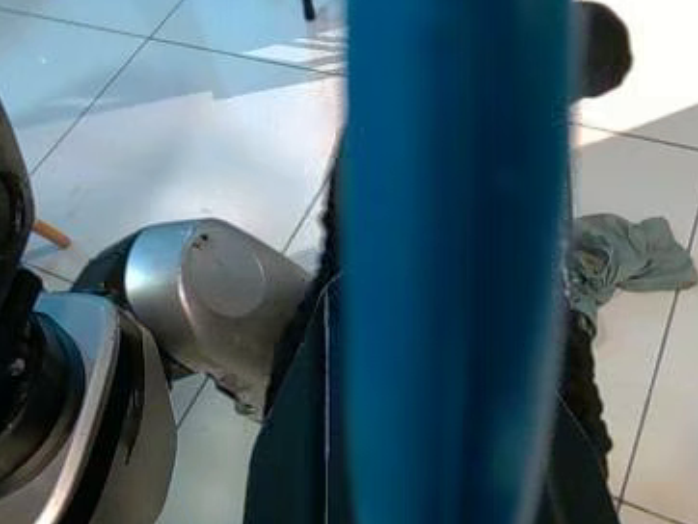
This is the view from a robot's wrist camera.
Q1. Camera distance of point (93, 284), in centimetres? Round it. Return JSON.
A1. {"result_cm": 41}

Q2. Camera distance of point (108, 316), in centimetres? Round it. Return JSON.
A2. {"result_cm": 31}

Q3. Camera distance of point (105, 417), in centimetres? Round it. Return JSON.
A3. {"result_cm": 28}

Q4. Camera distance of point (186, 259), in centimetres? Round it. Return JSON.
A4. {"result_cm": 39}

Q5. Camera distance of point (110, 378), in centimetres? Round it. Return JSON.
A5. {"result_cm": 29}

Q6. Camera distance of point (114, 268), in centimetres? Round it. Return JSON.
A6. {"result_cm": 41}

